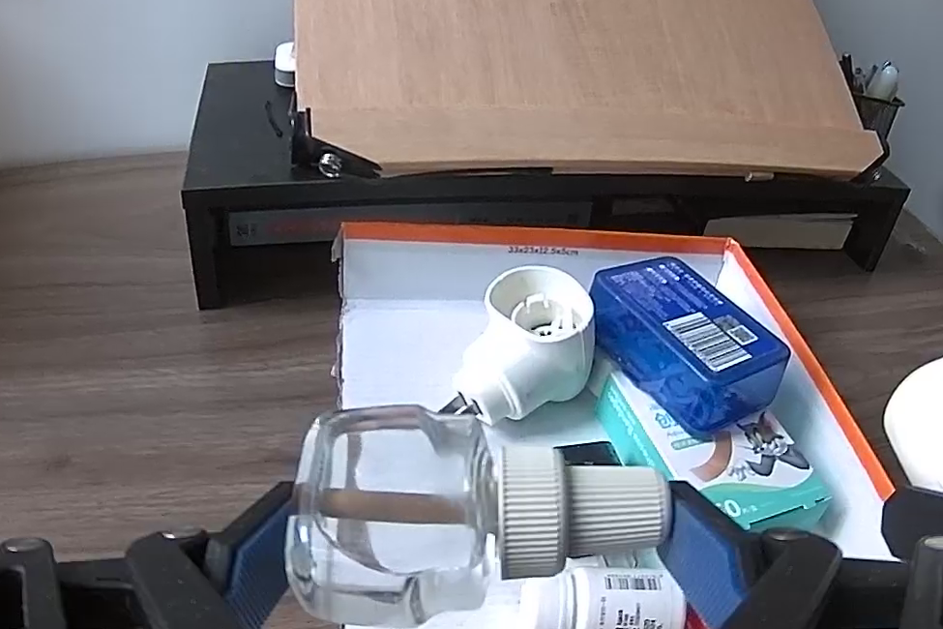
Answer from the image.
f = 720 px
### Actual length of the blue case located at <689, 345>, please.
Around 0.100 metres, longest side.

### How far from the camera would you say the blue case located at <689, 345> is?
Depth: 0.304 metres.

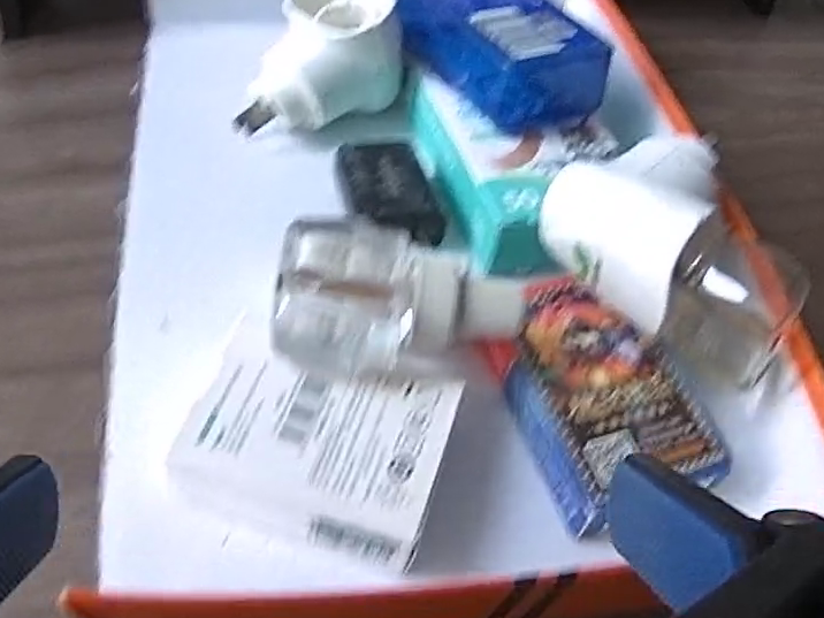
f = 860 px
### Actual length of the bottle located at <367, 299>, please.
Around 0.075 metres, longest side.

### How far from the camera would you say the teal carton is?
Depth: 0.325 metres.

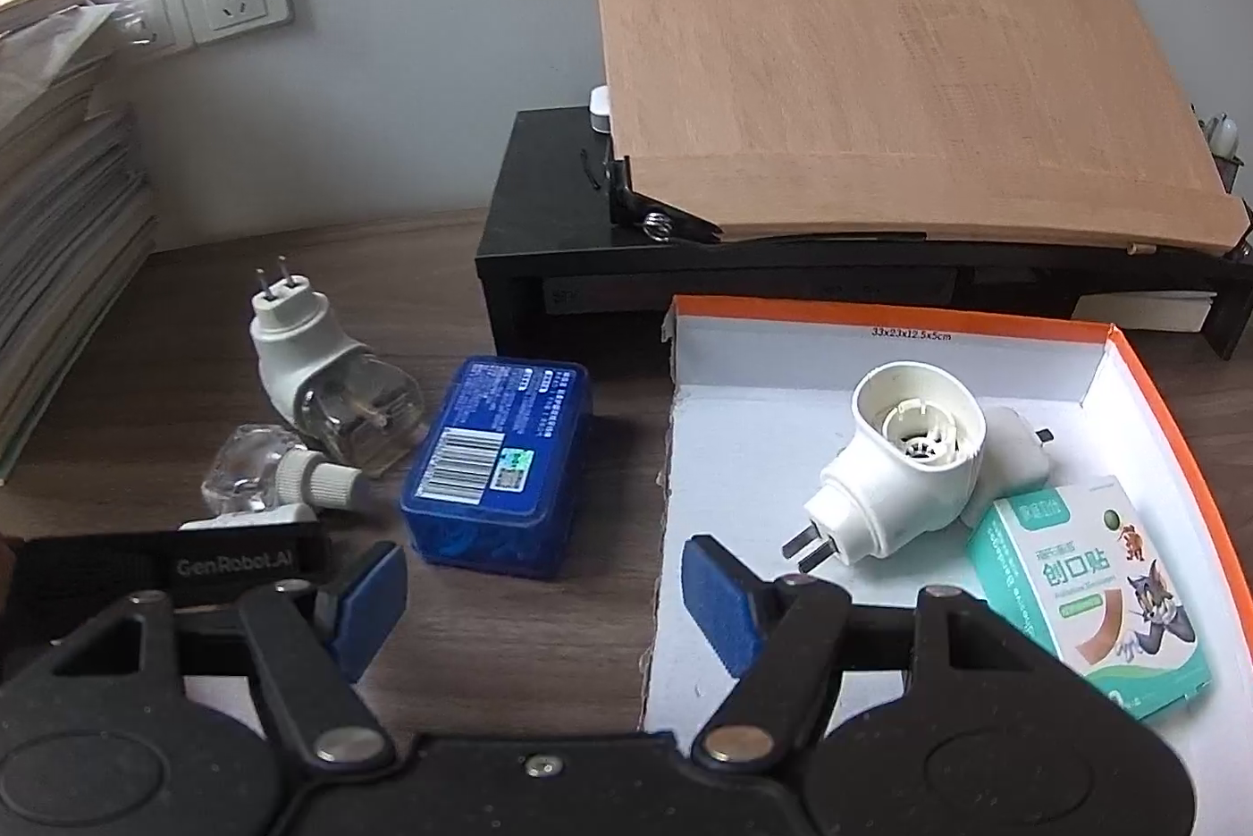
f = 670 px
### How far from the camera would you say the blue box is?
Depth: 0.238 metres.

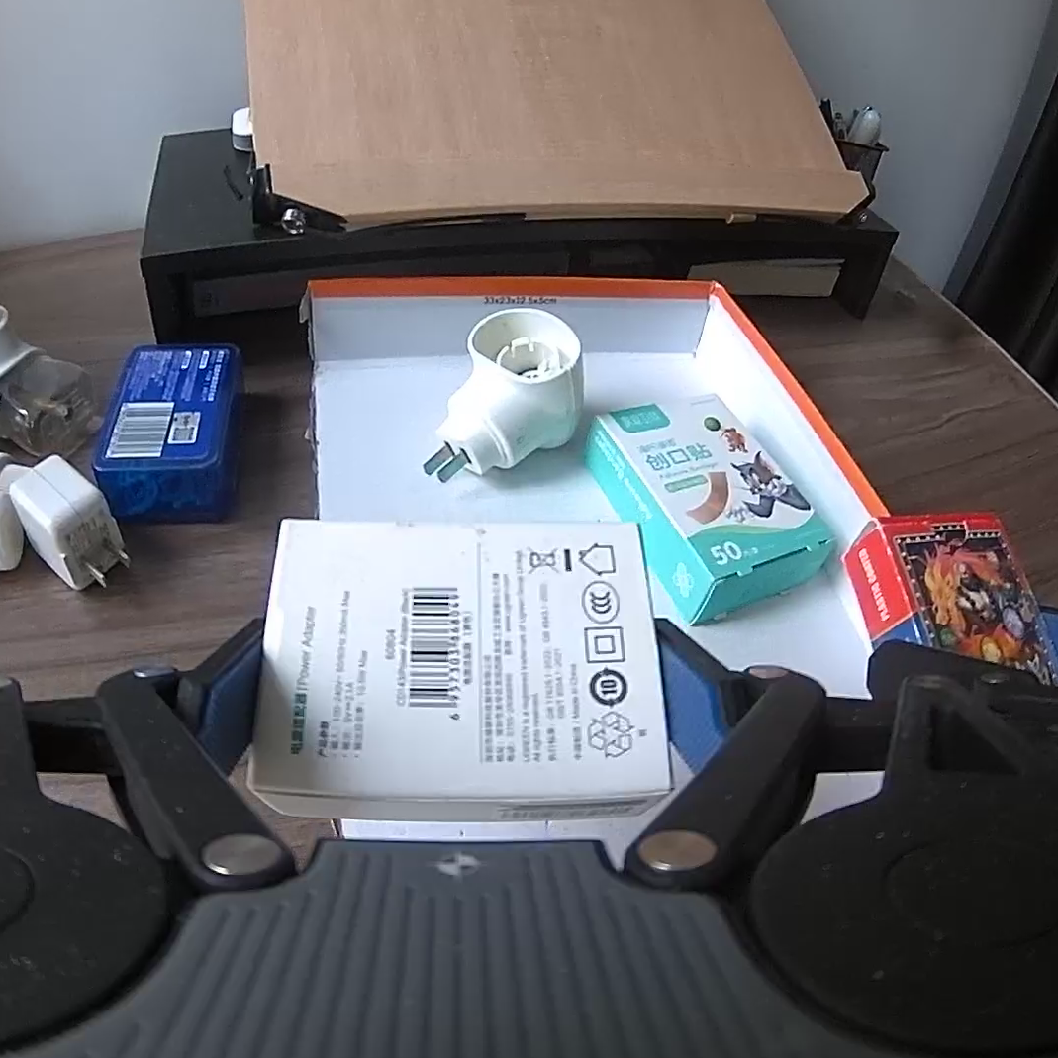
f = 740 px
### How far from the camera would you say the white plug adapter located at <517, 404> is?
Depth: 0.309 metres.

